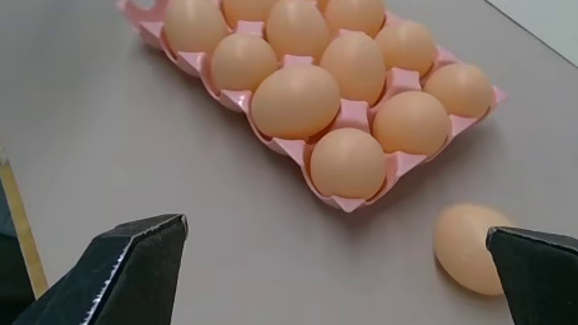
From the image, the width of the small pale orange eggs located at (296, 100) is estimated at 4.7 centimetres.
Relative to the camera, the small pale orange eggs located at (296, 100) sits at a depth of 25.3 centimetres.
